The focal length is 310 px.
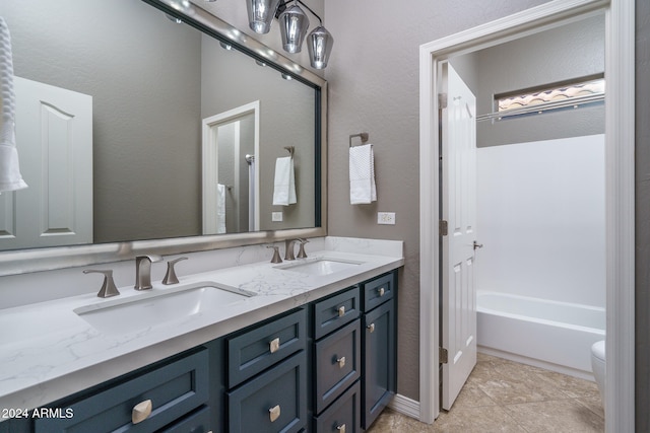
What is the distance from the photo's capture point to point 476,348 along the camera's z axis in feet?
8.30

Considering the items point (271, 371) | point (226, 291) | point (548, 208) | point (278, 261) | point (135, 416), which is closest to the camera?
point (135, 416)

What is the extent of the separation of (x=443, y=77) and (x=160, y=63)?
1476 millimetres

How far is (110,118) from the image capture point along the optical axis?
1146 millimetres

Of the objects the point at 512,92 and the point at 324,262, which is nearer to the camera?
the point at 324,262

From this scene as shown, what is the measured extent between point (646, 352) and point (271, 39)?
7.52 ft

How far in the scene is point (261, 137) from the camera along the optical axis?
179 cm

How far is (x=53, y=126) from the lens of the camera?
3.33 ft

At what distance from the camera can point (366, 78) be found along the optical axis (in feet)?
6.42

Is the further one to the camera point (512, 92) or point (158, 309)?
point (512, 92)

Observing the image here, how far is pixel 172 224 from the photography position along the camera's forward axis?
4.36 ft

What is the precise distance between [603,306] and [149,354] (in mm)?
3355

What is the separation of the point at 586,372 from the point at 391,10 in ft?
8.97

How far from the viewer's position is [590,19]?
2654 millimetres

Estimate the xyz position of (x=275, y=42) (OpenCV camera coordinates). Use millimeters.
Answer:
(-287, -1017, 1796)

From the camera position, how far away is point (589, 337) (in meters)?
2.11

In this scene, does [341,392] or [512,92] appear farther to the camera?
[512,92]

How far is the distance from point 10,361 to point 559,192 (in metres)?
3.51

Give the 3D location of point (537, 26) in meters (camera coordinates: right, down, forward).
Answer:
(0.99, -0.89, 1.44)

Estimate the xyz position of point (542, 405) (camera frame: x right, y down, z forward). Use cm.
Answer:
(132, 115, 187)

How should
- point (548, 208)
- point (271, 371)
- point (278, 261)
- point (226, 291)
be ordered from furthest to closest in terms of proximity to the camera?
point (548, 208) > point (278, 261) > point (226, 291) > point (271, 371)

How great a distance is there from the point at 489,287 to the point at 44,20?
3.63m

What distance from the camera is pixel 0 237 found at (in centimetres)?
90
